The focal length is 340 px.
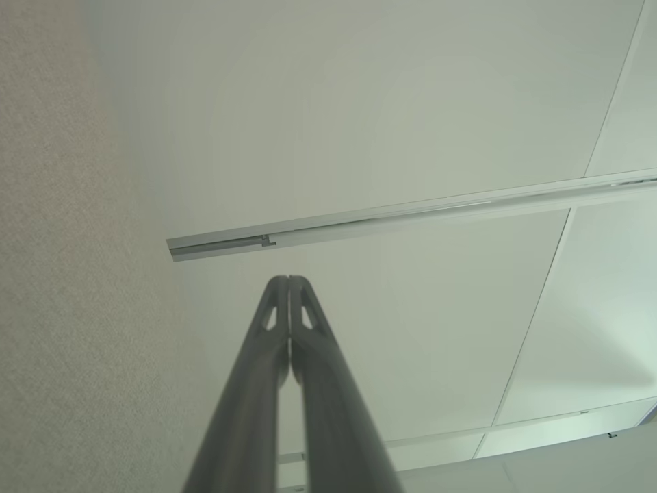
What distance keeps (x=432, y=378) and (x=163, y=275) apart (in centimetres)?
96.2

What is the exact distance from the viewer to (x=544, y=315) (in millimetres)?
993

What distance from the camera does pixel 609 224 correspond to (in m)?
0.872

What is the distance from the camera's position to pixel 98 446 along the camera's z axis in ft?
0.650

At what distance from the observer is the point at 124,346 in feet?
0.812

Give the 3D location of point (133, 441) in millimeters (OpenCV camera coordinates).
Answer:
(-153, 155, 239)

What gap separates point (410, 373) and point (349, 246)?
50.4 centimetres

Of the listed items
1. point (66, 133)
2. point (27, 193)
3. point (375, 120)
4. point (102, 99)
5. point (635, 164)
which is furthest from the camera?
point (635, 164)

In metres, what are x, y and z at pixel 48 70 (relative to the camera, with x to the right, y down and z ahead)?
(-0.195, -0.124, 0.214)

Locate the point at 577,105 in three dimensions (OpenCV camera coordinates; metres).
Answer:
(0.513, -0.290, 0.736)

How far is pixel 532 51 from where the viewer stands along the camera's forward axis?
2.191 feet

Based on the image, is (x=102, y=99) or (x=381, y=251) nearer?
(x=102, y=99)

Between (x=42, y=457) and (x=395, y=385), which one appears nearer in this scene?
(x=42, y=457)

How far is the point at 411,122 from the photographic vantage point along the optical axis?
2.297 feet

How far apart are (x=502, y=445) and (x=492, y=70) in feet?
4.485

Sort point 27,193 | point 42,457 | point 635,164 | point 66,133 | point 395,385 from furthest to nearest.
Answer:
point 395,385 > point 635,164 > point 66,133 > point 27,193 > point 42,457

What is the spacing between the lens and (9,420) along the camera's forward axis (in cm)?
14.1

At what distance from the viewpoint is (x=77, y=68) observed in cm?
25.3

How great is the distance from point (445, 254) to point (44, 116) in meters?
0.812

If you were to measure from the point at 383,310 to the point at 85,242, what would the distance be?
2.587 ft

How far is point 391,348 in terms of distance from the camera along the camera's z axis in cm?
98.9

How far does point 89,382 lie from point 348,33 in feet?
2.099

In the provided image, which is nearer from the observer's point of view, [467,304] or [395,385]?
[467,304]
